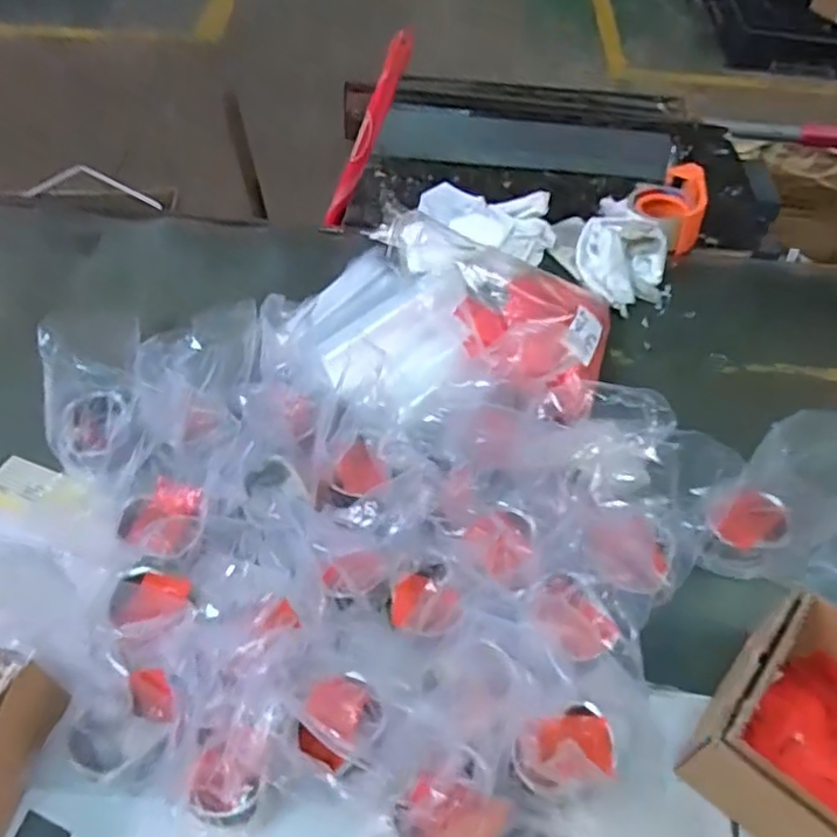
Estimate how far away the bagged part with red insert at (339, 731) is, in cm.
48.7
